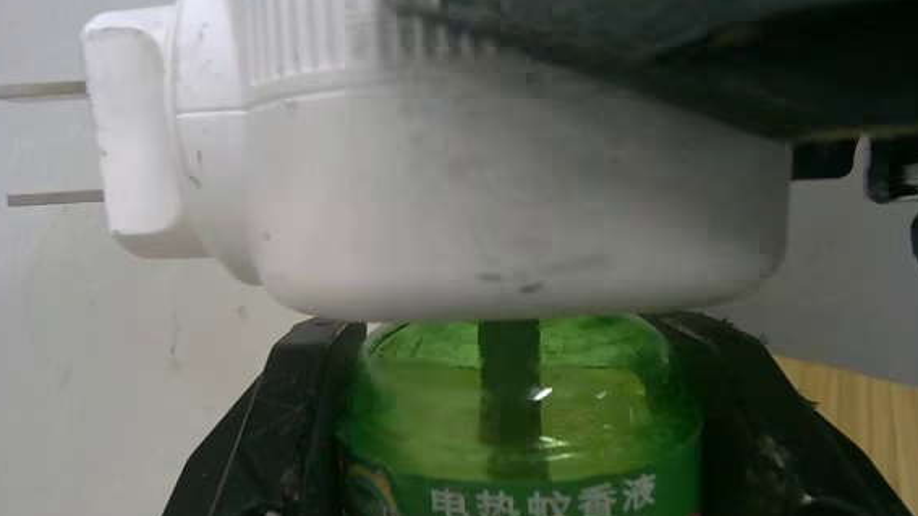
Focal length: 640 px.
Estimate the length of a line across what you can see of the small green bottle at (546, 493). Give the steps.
Real size ≈ 3.7 cm
Opposite edges: (343, 501), (700, 488)
Apparent size = √((700 - 343)² + (501 - 488)²) = 357 px
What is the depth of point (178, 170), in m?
0.058
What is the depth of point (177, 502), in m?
0.059
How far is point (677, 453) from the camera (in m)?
0.062
